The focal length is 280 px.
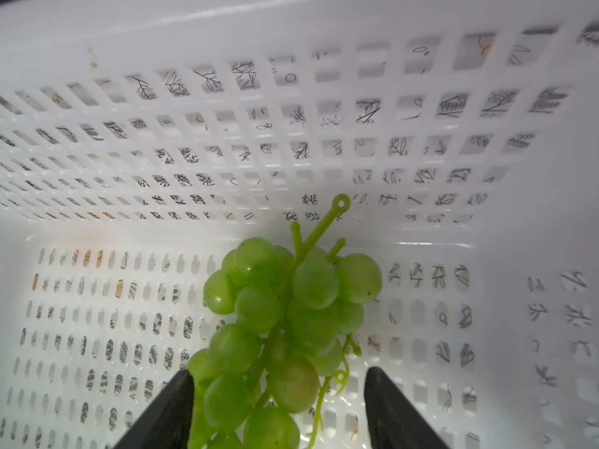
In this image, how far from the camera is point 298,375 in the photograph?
101 mm

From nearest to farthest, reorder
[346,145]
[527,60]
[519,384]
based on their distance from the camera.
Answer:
[527,60] → [346,145] → [519,384]

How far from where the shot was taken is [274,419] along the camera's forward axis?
97 mm

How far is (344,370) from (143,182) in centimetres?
12.3

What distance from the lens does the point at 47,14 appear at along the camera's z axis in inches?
2.68

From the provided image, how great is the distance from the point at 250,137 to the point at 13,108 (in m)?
0.083

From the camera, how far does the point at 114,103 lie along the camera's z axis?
0.271ft

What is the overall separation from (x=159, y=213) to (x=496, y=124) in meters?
0.146

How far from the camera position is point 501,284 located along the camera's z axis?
12.8cm

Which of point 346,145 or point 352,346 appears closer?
point 346,145

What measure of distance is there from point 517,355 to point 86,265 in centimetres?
22.9

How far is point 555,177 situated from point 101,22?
0.139 m

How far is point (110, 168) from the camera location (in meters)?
0.113

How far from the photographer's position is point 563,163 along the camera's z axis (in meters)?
0.092

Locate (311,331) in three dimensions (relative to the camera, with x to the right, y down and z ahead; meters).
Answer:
(0.004, 0.036, 0.103)

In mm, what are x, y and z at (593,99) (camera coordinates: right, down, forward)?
(69, -28, 73)

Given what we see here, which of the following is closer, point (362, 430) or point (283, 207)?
point (362, 430)

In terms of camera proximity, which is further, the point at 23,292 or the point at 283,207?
the point at 23,292

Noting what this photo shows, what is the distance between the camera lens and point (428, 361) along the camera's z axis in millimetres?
129

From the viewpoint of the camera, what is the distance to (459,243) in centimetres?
13.7

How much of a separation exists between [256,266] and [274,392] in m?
0.043

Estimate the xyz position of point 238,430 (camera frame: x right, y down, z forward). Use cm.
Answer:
(-2.2, 6.9, 9.8)

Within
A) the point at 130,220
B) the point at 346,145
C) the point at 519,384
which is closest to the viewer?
the point at 346,145
